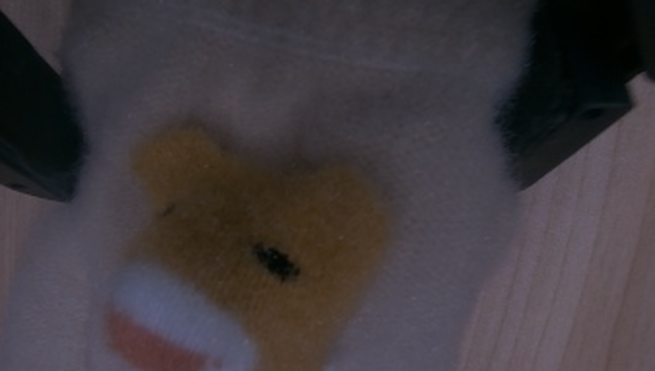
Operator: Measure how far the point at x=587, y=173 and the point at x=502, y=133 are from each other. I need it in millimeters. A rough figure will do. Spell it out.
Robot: Fifty millimetres
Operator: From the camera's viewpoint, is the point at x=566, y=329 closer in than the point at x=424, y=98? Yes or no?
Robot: No
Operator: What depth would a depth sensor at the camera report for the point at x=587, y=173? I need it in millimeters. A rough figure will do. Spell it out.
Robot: One hundred five millimetres
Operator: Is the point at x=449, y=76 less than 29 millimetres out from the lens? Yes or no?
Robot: No
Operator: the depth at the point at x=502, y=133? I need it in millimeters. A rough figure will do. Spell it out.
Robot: Sixty-nine millimetres
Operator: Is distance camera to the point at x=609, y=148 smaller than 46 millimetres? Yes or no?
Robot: No
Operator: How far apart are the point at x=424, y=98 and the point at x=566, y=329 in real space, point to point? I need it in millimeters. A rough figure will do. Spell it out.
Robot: Ninety millimetres
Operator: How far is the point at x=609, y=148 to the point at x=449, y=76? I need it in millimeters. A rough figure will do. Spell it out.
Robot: Sixty-four millimetres
